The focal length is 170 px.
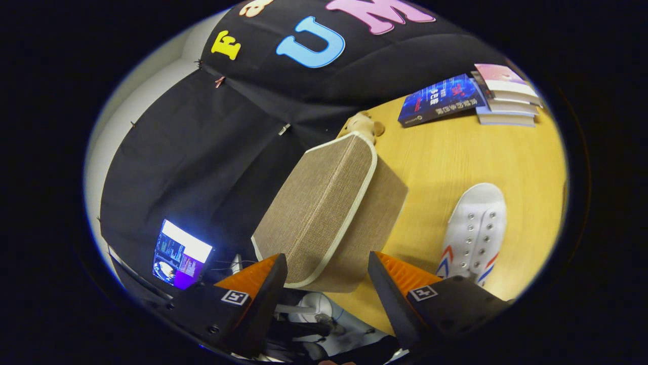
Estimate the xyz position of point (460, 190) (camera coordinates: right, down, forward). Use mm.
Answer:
(222, 2, 213)

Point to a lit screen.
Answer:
(181, 253)

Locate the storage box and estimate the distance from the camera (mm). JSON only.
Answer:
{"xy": [329, 213], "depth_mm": 198}

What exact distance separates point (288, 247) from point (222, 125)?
1.035 metres

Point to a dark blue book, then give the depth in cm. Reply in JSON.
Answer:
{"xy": [440, 99], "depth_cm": 28.4}

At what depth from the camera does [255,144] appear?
0.940m

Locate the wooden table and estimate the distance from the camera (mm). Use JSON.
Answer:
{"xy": [455, 151], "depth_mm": 256}

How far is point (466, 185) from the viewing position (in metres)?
0.208

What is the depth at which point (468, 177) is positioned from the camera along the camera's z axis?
212 millimetres

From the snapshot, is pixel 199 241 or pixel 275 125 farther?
pixel 275 125

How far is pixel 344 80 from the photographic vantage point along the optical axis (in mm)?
643

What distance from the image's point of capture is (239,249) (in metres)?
0.850

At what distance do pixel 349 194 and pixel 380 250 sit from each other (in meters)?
0.144

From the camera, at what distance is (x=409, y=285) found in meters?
0.078

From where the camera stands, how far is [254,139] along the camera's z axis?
0.940 meters

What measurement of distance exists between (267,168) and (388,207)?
2.867 ft

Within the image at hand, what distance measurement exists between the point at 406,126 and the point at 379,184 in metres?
0.302

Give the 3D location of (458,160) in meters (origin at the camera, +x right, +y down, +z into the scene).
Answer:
(0.250, -0.063, 0.243)

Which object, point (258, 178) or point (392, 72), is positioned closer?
point (392, 72)

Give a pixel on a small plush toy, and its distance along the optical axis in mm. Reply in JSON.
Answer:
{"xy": [366, 124], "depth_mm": 515}

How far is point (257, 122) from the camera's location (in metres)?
0.945
